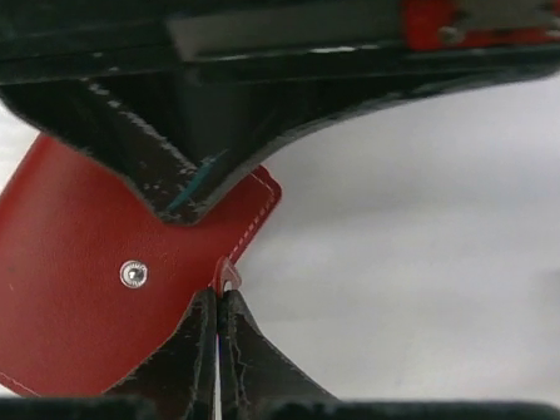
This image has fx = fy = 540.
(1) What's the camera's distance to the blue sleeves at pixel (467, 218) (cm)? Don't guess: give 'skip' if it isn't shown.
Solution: skip
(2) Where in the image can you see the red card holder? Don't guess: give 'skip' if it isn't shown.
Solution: (59, 300)
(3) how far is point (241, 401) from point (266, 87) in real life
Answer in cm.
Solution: about 6.2 cm
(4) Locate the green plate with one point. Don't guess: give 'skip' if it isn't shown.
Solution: skip
